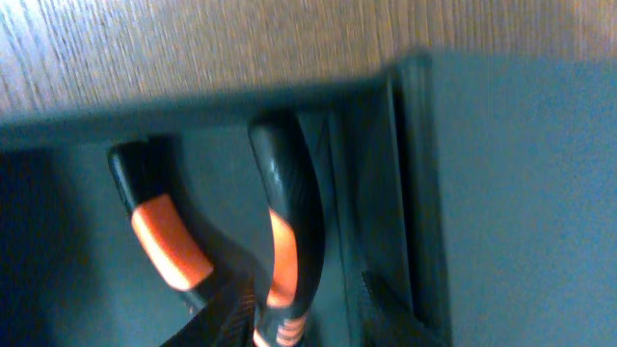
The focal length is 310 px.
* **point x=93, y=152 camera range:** 13.8cm.
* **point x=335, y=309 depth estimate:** 14.8cm.
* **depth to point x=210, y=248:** 14.7cm.
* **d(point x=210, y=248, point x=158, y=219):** 2.7cm.
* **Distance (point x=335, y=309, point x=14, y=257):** 14.9cm.
